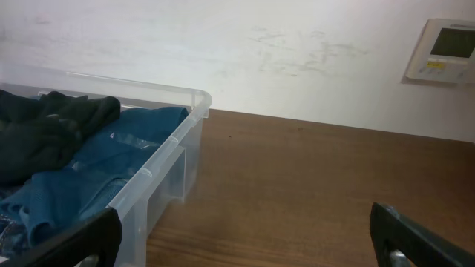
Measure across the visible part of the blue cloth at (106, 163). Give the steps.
Real size ≈ 20.0 cm
Edge pixels: (23, 223), (184, 109)
Apparent size = √((184 - 23)² + (223 - 109)²) = 197 px
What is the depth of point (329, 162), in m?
0.468
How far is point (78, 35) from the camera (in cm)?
59.2
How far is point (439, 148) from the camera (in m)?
0.575
